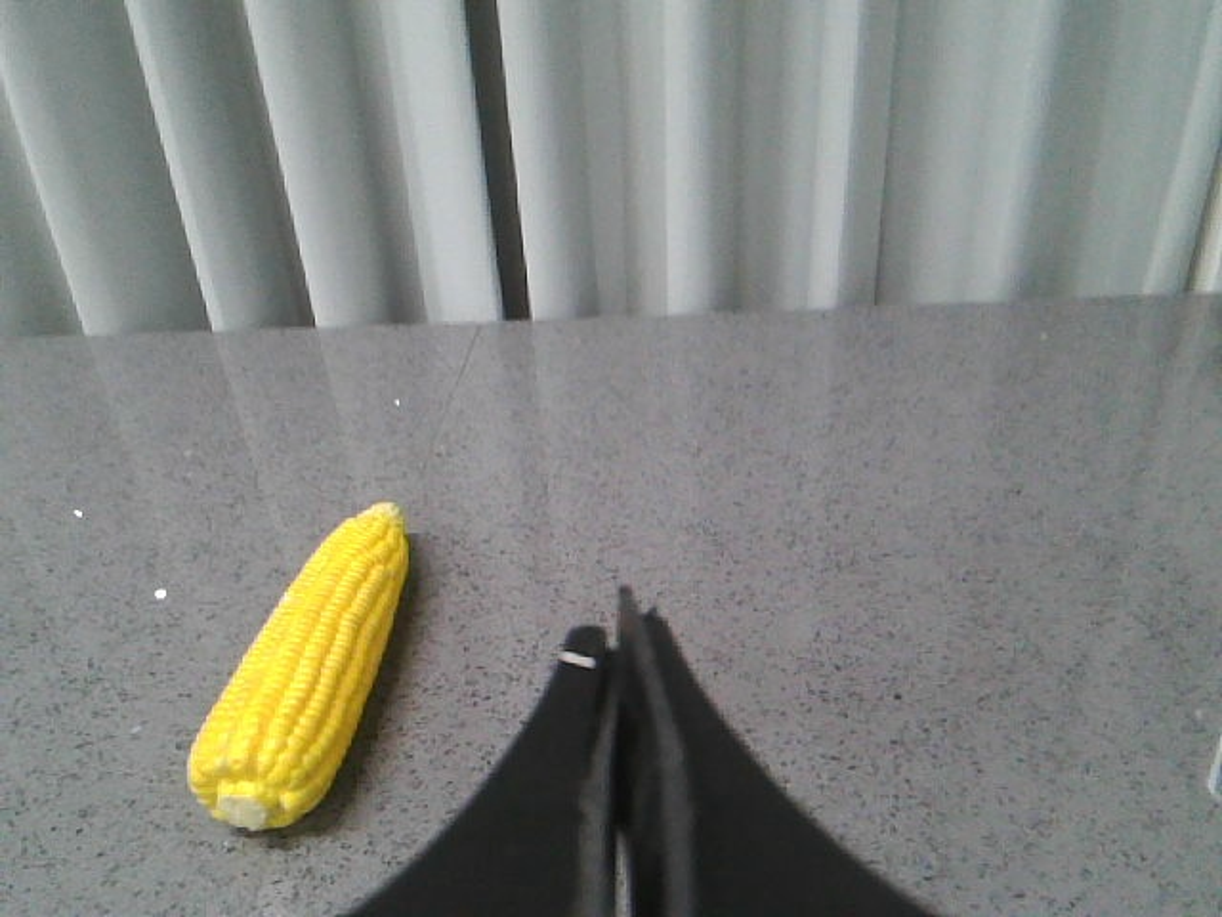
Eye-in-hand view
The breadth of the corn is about 4.9 cm.
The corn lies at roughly 32.8 cm from the camera.
